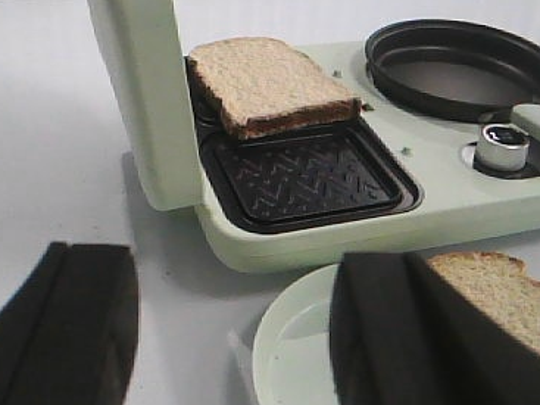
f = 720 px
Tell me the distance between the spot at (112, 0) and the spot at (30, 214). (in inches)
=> 10.2 inches.
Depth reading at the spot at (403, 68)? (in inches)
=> 25.4 inches.
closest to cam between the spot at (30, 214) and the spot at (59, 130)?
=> The spot at (30, 214).
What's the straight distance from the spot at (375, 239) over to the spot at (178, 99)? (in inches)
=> 7.0 inches.
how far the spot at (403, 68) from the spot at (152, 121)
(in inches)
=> 13.5 inches.
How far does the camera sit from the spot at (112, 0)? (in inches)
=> 12.7 inches.
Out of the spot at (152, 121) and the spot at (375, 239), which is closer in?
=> The spot at (152, 121).
